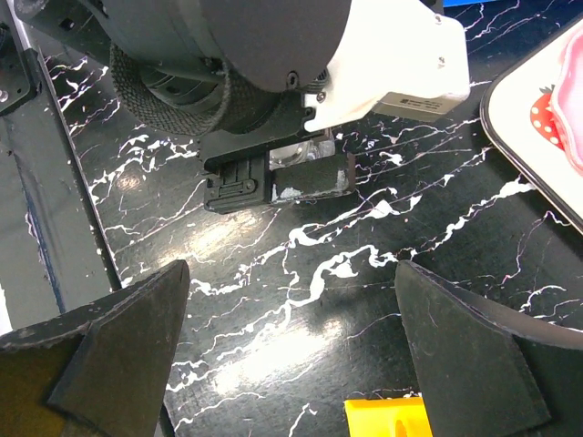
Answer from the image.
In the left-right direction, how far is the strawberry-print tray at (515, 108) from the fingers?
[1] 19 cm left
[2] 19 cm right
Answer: 2
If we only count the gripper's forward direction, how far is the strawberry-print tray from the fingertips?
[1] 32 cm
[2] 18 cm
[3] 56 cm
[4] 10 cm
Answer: 2
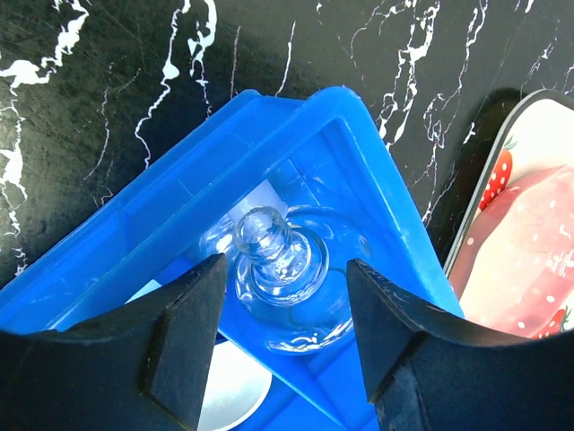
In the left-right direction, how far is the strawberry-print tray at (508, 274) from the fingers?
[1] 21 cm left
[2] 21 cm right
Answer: 2
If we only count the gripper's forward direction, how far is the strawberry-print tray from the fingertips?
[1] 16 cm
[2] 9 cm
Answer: 2
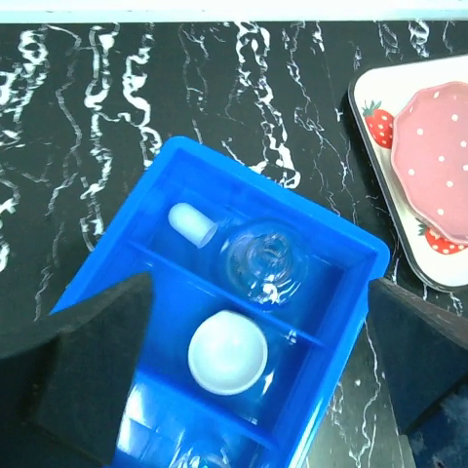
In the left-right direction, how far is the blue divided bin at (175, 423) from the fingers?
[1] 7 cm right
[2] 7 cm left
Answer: 2
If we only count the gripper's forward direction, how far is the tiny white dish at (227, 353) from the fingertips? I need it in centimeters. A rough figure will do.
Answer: 5 cm
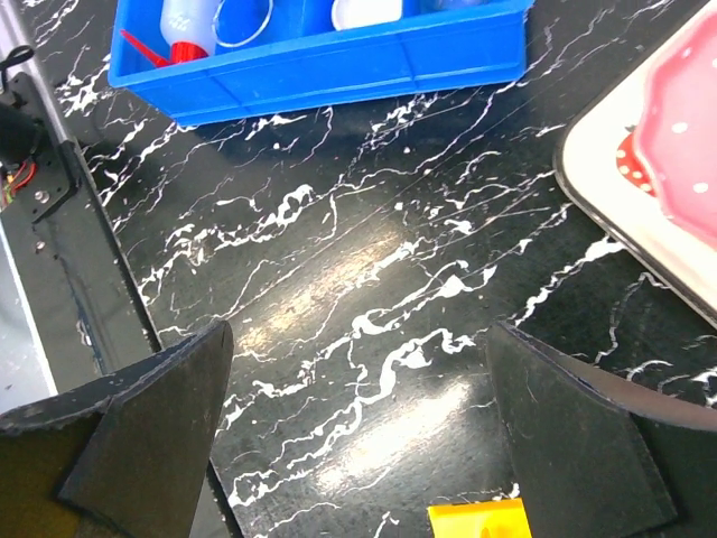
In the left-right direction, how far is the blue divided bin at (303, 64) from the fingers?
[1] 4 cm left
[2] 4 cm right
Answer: 1
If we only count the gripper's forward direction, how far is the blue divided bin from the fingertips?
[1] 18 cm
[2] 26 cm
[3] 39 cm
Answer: 2
